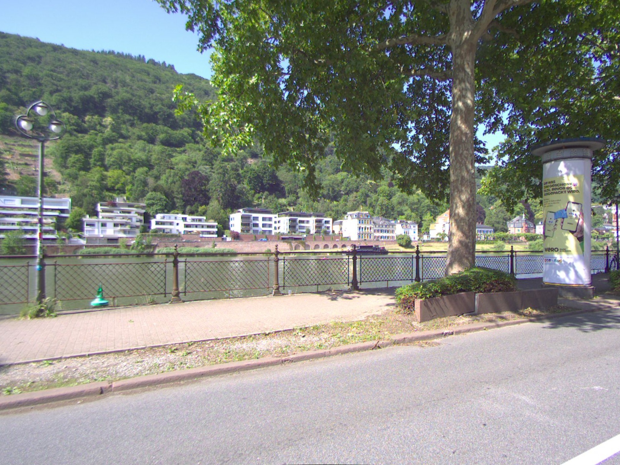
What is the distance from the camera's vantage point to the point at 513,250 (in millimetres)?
14815

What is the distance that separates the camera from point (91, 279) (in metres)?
8.31

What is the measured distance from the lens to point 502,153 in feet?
72.7

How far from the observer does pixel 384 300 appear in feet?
28.5

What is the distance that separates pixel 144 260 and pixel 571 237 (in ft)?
36.7

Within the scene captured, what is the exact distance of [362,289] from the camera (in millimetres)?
10803

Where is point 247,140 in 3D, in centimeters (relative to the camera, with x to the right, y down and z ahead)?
(-129, -185, 805)

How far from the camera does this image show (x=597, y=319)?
7246mm

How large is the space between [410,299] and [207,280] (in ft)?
15.9

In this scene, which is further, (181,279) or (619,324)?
(181,279)

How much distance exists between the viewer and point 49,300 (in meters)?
7.71

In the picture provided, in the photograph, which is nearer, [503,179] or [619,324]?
[619,324]

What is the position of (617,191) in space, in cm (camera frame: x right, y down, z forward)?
(1678, -214, 1994)

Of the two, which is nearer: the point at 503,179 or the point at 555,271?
the point at 555,271

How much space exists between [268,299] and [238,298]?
0.70 metres

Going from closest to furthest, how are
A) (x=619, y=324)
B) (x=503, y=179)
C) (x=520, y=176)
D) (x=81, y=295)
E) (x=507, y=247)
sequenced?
(x=619, y=324) → (x=81, y=295) → (x=507, y=247) → (x=520, y=176) → (x=503, y=179)

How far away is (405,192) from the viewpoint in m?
18.0

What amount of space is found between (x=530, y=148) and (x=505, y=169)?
9289mm

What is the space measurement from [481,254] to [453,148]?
21.2 ft

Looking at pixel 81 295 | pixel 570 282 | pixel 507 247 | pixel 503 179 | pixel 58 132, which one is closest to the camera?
pixel 58 132

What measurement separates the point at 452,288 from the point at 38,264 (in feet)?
27.1

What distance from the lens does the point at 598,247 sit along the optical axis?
1793 cm

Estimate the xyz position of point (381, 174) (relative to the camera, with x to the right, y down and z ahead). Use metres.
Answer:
(3.41, -2.62, 17.82)
